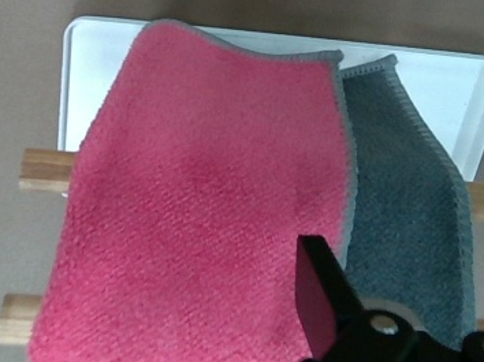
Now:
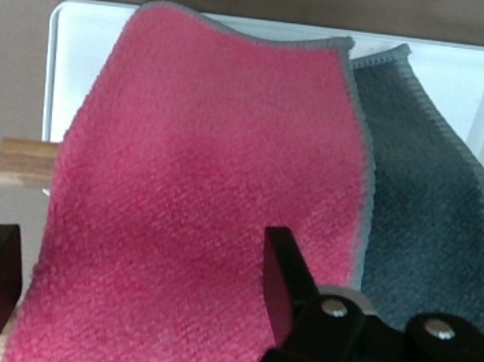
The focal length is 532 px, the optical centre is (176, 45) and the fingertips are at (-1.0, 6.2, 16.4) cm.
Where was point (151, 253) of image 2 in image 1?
[158, 249]
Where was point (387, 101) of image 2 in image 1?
[375, 108]
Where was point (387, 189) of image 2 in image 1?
[368, 191]
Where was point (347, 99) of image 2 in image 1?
[335, 108]
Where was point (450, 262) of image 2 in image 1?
[425, 256]
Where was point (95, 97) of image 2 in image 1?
[106, 111]
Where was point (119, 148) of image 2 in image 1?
[128, 156]
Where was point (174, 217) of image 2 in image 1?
[177, 217]
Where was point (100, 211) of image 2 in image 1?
[112, 212]
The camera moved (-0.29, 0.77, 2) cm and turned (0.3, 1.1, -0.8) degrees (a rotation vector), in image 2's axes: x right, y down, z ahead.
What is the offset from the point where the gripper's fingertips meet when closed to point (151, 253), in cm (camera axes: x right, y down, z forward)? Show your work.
Same point in image 1: (158, 249)
Lens distortion: small
With the camera's turn undone = (158, 249) rotated by (-0.3, -1.1, 0.8) degrees = (145, 252)
Disparity in x = 145 - 151 = -6 px, too small to triangulate
Depth by eye: about 15.1 cm
Right of the camera = (x - centre x) * depth / focal length = (151 - 176) * 15.1 / 532 = -0.7 cm
Down from the camera = (y - centre y) * depth / focal length = (253 - 45) * 15.1 / 532 = 5.9 cm
Offset = (right, down, depth) - fingertips = (-0.7, 5.9, 15.1) - (-1.0, 6.2, 16.4) = (0.3, -0.3, -1.3) cm
Between the fingers? yes
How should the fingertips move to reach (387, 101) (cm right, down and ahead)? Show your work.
Same point in image 1: (375, 108)
Lens distortion: small
With the camera's turn undone = (375, 108) rotated by (-0.3, -1.1, 0.8) degrees = (363, 113)
Disparity in x = 363 - 387 = -24 px
Pixels from centre = 363 - 176 = 187 px
Depth = (focal length * move right - pixels from centre * move ahead) / disparity = (532 * (-0.29) - 187 * 2) / (-24) = (-154.28 - 374) / (-24) = -528.28 / (-24) = 22.0 cm
Right of the camera = (x - centre x) * depth / focal length = (387 - 176) * 22.0 / 532 = 8.7 cm
Down from the camera = (y - centre y) * depth / focal length = (101 - 45) * 22.0 / 532 = 2.3 cm
Offset = (right, down, depth) - fingertips = (8.7, 2.3, 22.0) - (-1.0, 6.2, 16.4) = (9.7, -3.9, 5.6) cm
Between the fingers? no
